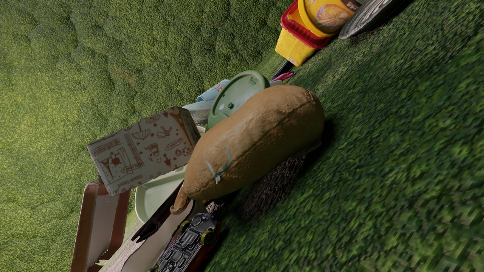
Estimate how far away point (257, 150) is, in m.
0.344
